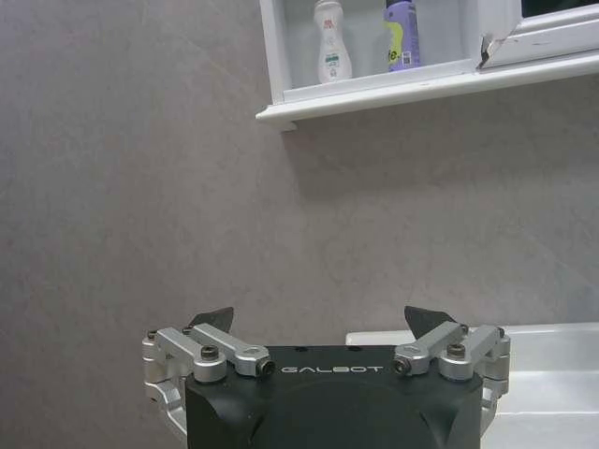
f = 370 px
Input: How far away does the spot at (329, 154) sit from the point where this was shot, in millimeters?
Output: I'd estimate 616 mm.
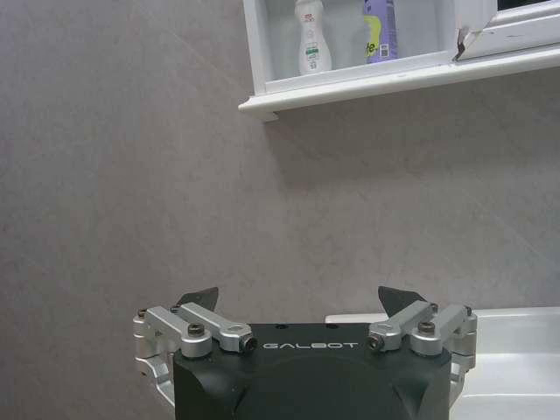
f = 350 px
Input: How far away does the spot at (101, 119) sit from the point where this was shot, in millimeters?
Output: I'd estimate 679 mm.
